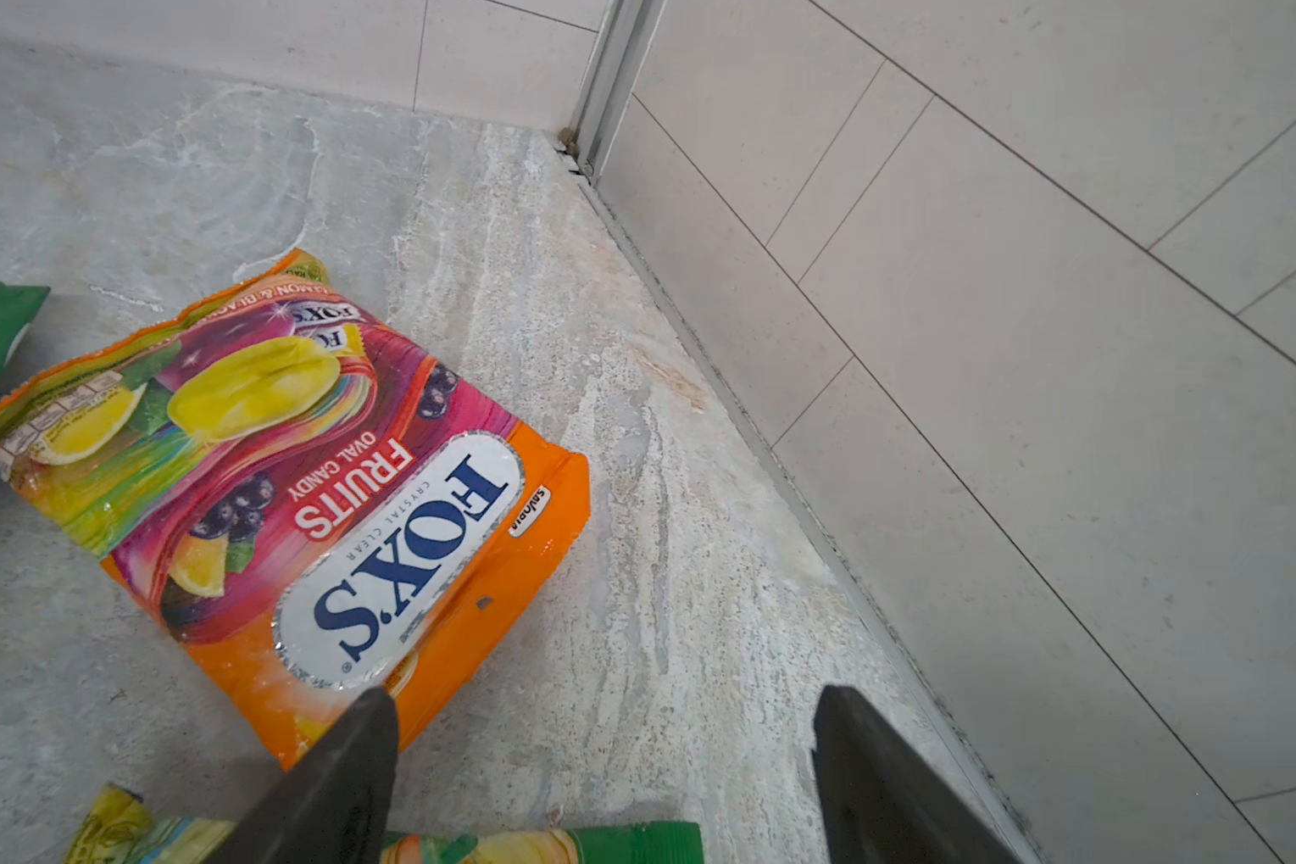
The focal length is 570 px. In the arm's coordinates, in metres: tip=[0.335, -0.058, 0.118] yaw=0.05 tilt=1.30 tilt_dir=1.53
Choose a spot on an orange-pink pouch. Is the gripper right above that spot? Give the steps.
Orange-pink pouch: at (312, 499)
Spot straight below the gripper: (468, 860)
Gap right in the image ~ -0.069 m
Gap up in the image ~ 0.078 m
Image right, in the arm's axes = (cos(yaw), sin(yaw)) = (cos(0.05), sin(0.05)) = (0.999, 0.050)
Image up, in the arm's axes = (-sin(yaw), cos(yaw)) = (-0.050, 0.999)
Move = gap right * image right + gap up * image up = -0.069 * (0.999, 0.050) + 0.078 * (-0.050, 0.999) = (-0.073, 0.074) m
Target = tip + move = (0.335, -0.058) + (-0.073, 0.074) = (0.262, 0.016) m
Length of the move = sqrt((-0.073)**2 + 0.074**2) = 0.104 m
Lined up (within 0.02 m)? 0.104 >= 0.02, so no
